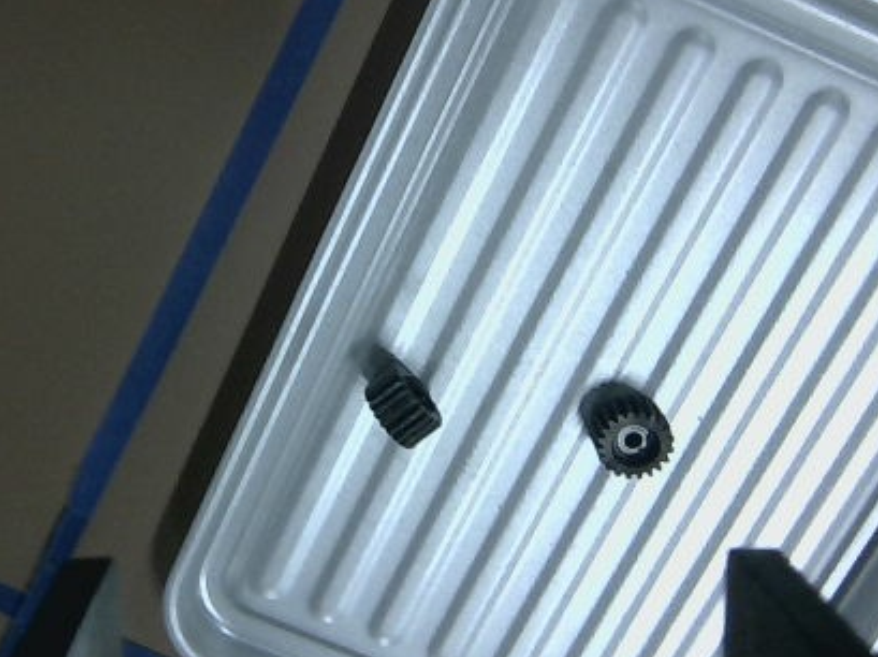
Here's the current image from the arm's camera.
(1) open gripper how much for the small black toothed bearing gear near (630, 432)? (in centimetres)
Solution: Approximately 2.0 cm.
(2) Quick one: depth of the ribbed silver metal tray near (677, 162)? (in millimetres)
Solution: 274 mm from the camera.
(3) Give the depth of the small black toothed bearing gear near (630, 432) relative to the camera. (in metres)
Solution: Estimated at 0.287 m.
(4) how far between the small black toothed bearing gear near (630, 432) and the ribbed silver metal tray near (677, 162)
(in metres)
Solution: Approximately 0.079 m.
